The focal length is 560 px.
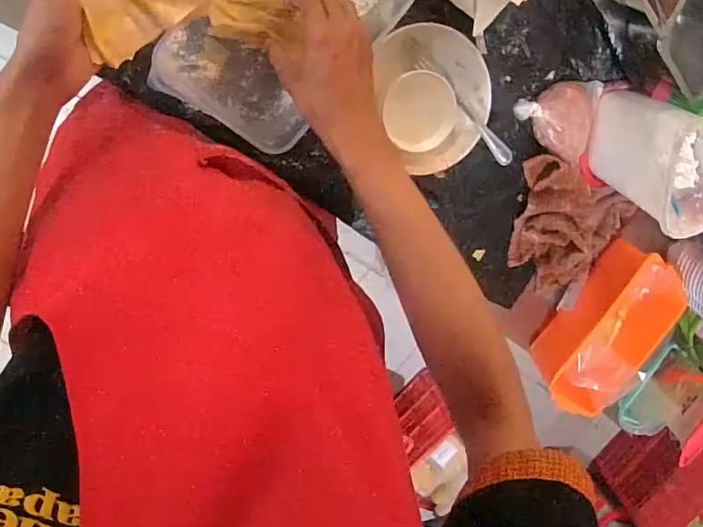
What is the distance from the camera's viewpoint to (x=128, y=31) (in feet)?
1.208

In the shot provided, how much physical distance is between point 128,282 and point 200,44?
0.346 meters

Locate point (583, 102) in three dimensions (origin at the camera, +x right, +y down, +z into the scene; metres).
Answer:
(0.336, -0.219, 0.710)

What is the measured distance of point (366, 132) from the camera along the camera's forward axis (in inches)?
18.89

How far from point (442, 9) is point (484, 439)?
1.527 feet

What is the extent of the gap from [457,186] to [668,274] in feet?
1.363

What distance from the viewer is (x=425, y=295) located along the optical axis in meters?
0.450

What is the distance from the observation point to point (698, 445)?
1.058 meters

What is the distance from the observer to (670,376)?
1.130 meters

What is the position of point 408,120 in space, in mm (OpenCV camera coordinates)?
(72, -169, 649)

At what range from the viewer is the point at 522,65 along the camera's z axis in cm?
67.9

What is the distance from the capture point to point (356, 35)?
18.50 inches

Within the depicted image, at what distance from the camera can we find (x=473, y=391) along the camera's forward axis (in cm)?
43.6

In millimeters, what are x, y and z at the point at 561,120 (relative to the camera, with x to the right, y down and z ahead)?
(294, -190, 703)

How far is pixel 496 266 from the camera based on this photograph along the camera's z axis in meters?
0.820
